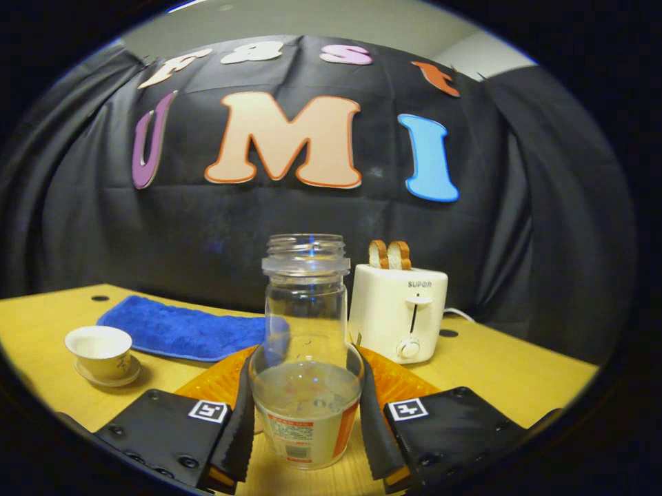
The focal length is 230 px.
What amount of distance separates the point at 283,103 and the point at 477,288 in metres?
0.837

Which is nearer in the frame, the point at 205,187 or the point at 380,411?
the point at 380,411

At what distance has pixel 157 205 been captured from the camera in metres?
0.452

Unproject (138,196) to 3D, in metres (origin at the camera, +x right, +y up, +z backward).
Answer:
(-0.538, 0.173, -0.428)

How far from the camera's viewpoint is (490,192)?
1.809 feet

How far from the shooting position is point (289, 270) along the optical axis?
9.1 cm

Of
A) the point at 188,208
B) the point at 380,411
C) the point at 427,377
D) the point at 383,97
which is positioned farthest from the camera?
the point at 383,97

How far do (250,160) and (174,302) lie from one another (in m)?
0.480

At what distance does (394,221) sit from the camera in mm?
528

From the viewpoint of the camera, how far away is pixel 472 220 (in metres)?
0.545

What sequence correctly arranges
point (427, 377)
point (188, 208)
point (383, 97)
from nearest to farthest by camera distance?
point (427, 377) → point (188, 208) → point (383, 97)

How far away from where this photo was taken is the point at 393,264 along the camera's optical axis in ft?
1.383

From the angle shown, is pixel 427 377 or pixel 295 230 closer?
pixel 427 377

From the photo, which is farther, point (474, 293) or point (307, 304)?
point (474, 293)

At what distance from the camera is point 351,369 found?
9.7 cm

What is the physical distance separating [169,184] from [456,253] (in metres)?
0.810

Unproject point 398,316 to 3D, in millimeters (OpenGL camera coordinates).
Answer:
(99, -111, -295)

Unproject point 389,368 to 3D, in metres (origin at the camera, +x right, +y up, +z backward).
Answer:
(0.035, -0.078, -0.106)

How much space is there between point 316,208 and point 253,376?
0.453 m

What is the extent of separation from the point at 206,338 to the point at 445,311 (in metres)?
0.604

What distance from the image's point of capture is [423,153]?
1.740 feet

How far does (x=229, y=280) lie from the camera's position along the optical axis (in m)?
0.502
